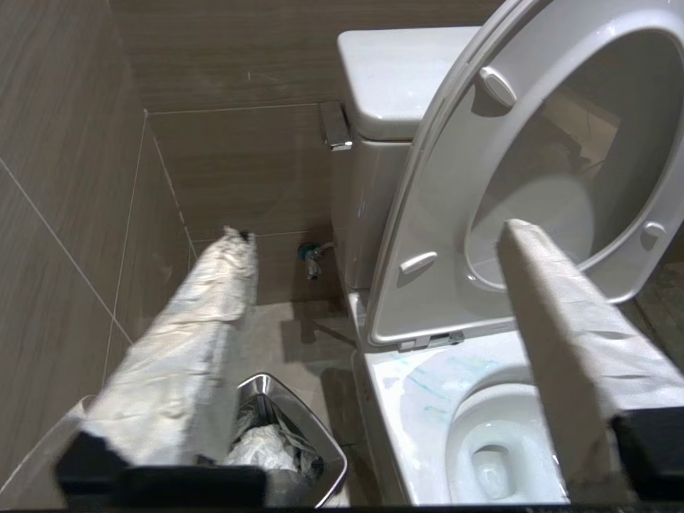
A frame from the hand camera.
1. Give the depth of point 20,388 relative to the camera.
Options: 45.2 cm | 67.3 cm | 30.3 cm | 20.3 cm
30.3 cm
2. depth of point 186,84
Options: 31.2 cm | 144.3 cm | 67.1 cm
67.1 cm
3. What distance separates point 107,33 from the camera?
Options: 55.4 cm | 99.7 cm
55.4 cm
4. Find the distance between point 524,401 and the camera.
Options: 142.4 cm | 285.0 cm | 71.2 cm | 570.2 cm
71.2 cm
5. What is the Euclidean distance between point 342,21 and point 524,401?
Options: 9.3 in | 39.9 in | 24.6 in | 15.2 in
24.6 in
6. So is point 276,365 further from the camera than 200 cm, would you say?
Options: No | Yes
No
